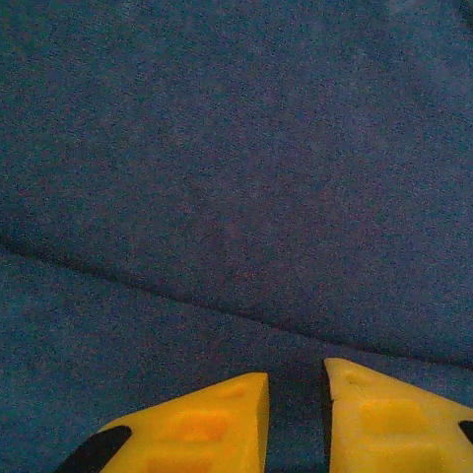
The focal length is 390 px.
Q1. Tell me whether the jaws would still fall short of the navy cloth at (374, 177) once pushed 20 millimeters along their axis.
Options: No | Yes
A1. Yes

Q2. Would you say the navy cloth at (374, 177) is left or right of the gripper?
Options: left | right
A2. right

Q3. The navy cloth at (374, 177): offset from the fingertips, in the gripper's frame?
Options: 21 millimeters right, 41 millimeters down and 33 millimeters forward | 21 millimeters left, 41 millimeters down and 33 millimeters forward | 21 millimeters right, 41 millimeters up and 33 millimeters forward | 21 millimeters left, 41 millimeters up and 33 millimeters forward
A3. 21 millimeters right, 41 millimeters up and 33 millimeters forward

